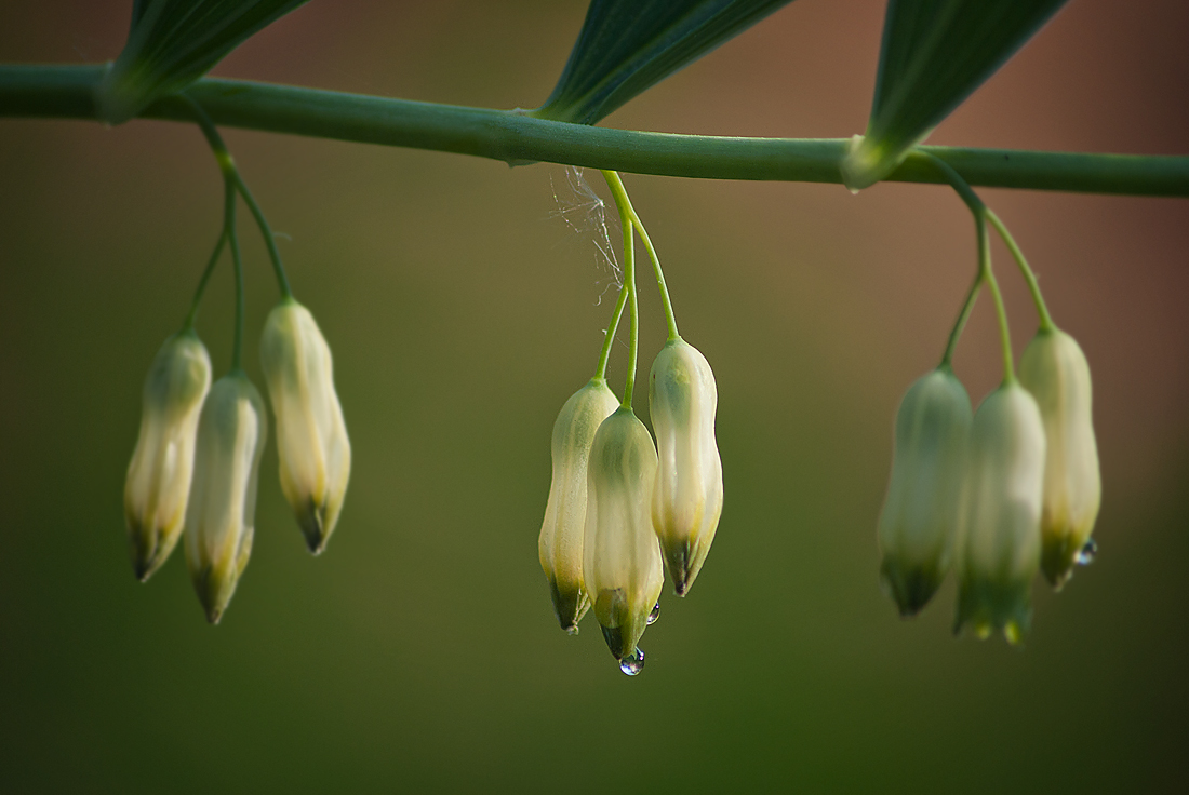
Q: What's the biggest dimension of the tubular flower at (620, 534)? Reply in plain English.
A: around 17 mm
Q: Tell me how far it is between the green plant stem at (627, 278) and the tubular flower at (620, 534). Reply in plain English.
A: approx 17 mm
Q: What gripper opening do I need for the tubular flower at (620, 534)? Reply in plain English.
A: I'd say 5 mm.
